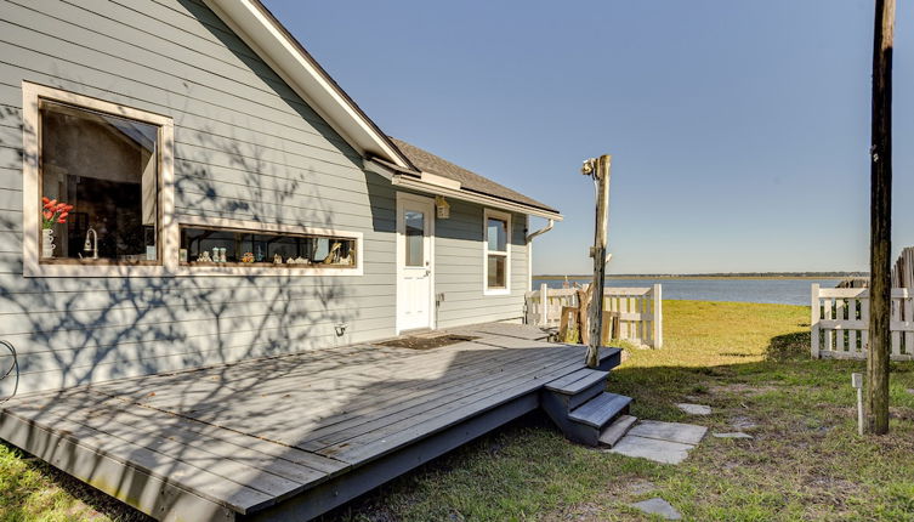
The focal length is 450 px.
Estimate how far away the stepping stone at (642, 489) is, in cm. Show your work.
Endpoints: (629, 490), (656, 486)
Physical size ≈ 17.5 cm
Size in pixels = √((656 − 629)² + (490 − 486)²) = 27 px
Distance from the camera = focal length × physical size / size in pixels = 450 × 17.5 / 27 = 291.7 cm
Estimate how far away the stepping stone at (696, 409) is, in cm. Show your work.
Endpoints: (678, 407), (711, 410)
Physical size ≈ 35.8 cm
Size in pixels = √((711 − 678)² + (410 − 407)²) = 33 px
Distance from the camera = focal length × physical size / size in pixels = 450 × 35.8 / 33 = 488.2 cm
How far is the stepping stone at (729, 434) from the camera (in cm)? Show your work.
Endpoints: (711, 435), (751, 435)
Physical size ≈ 33.8 cm
Size in pixels = 751 − 711 = 40 px
Distance from the camera = focal length × physical size / size in pixels = 450 × 33.8 / 40 = 380.2 cm
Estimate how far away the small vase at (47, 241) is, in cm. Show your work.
Endpoints: (48, 228), (48, 258)
Physical size ≈ 24.1 cm
Size in pixels = 258 − 228 = 30 px
Distance from the camera = focal length × physical size / size in pixels = 450 × 24.1 / 30 = 361.5 cm
